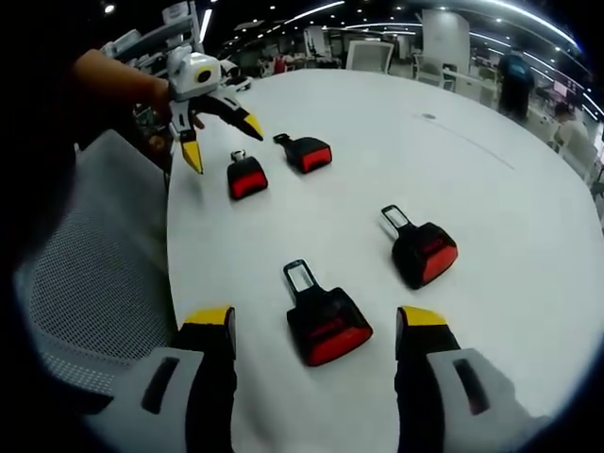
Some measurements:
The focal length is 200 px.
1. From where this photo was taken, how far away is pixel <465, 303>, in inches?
Depth: 4.9 inches.
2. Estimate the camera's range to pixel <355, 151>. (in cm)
Pixel <355, 151> sits about 30.5 centimeters away.
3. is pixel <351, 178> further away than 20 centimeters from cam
yes
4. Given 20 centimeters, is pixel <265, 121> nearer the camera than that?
no
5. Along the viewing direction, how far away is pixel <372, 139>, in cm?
About 32.7 centimeters.
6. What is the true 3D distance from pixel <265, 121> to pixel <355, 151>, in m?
I'd say 0.310 meters.
